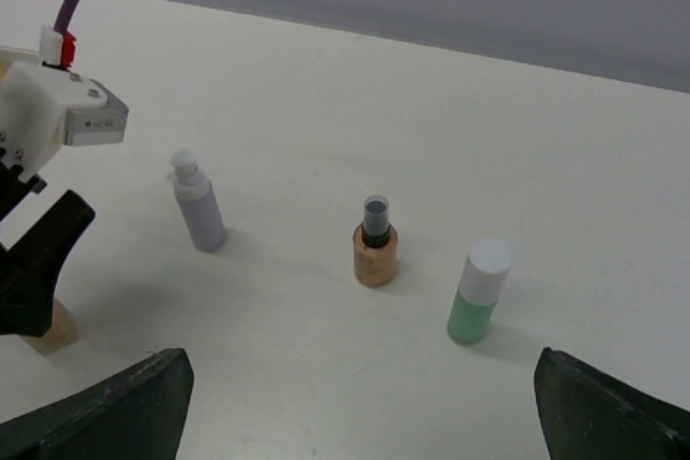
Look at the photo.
Taken left-right from the claw, the green-white bottle at pixel (486, 271) is located 0.082 m to the right.
